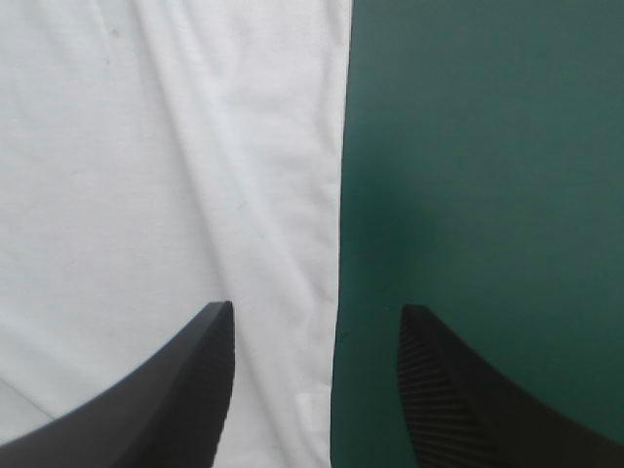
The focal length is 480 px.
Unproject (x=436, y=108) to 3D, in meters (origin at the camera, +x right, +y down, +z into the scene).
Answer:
(0.060, -0.050, 0.233)

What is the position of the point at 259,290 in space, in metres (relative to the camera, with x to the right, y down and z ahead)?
(-0.026, 0.040, 0.244)

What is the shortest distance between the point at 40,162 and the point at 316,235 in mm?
147

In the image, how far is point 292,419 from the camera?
0.253m

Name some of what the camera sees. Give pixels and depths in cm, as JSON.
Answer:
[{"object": "teal-green cover", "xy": [487, 146], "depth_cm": 23.3}]

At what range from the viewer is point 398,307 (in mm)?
245

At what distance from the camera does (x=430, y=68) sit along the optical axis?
0.231m

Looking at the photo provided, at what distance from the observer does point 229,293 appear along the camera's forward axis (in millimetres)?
245

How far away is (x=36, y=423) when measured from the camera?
269 millimetres

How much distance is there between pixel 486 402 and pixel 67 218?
0.234 m

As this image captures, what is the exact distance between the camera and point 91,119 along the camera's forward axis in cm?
24.7

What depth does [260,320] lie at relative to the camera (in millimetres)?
248

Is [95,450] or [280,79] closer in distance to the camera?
[95,450]

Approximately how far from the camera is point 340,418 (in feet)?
0.836

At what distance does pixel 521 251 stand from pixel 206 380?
18.8 centimetres

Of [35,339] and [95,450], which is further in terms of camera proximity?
[35,339]

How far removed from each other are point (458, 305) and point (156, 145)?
0.172 meters
